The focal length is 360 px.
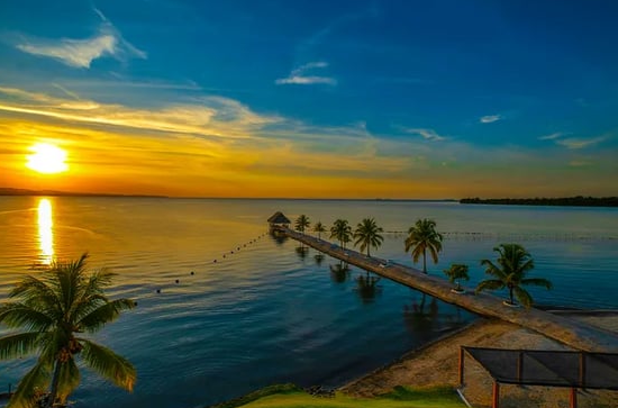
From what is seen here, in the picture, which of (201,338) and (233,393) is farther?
(201,338)

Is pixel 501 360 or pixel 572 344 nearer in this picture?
pixel 501 360

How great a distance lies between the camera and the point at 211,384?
28.6m

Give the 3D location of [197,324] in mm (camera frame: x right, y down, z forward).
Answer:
(-12782, 13778, 42086)

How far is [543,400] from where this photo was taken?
879 inches

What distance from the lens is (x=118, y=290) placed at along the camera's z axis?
54.4 m

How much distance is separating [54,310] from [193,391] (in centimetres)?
1293

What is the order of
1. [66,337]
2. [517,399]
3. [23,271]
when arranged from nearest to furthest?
[66,337] < [517,399] < [23,271]

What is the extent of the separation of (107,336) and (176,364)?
12.1m

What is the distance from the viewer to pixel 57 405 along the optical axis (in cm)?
2378

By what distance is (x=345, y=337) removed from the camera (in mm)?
38378

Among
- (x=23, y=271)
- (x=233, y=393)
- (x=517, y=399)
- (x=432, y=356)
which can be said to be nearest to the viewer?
(x=517, y=399)

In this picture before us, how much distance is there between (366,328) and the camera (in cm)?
4141

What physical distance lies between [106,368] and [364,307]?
3658cm

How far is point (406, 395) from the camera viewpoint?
23437 millimetres

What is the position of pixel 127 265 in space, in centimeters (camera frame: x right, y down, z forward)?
(-3668, 1254, 7386)

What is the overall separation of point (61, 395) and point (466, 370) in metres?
26.1

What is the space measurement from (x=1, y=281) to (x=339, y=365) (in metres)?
57.8

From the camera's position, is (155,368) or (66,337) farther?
(155,368)

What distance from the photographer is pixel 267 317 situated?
44531 millimetres

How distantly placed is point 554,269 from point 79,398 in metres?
79.4

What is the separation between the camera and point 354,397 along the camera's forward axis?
2517cm

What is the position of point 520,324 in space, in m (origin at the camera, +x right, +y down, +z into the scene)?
(22.40, 12.73, 38.76)
